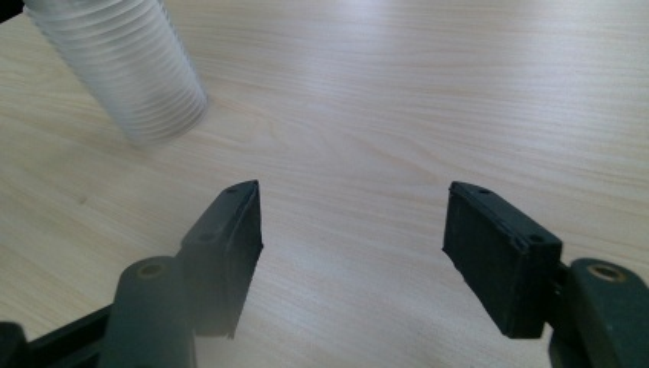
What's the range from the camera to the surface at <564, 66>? Approximately 23.3 centimeters.
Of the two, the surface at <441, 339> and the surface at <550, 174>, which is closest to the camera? That would be the surface at <441, 339>.
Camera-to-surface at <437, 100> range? Somewhere near 22.8 centimeters.
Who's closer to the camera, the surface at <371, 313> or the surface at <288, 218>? Looks like the surface at <371, 313>.
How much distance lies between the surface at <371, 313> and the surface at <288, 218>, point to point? My estimate is 6.7 centimeters.
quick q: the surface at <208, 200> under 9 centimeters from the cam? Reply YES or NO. NO.
